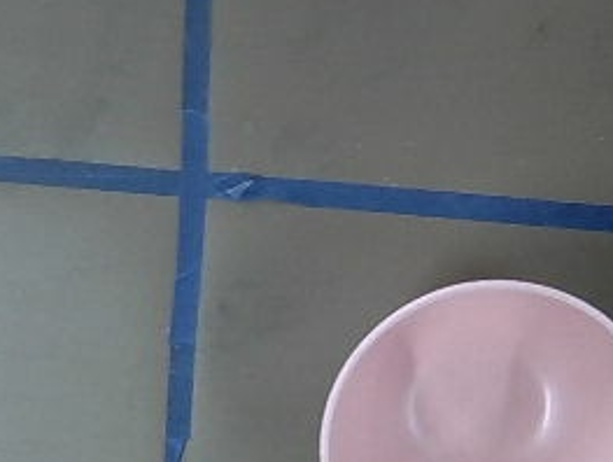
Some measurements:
1. Does point x=222, y=220 or point x=509, y=285 sit farther from the camera?
point x=222, y=220
2. Say whether point x=131, y=54 is located less than 30in from the camera that shot this.
yep
3. From the camera, how far is point x=273, y=299?
approx. 16.3in
4. Give me the range from the camera to point x=231, y=353.
approx. 16.5in
5. Distance between point x=222, y=220 and point x=231, y=353 please
approx. 2.0in
6. Checking: how far is point x=490, y=304 from my camera right now?
approx. 15.7in
7. Estimate how far point x=24, y=213 lies from point x=490, y=304 in the physical scene.
approx. 7.0in
8. What depth does the camera see point x=24, y=213 at?
approx. 16.3in
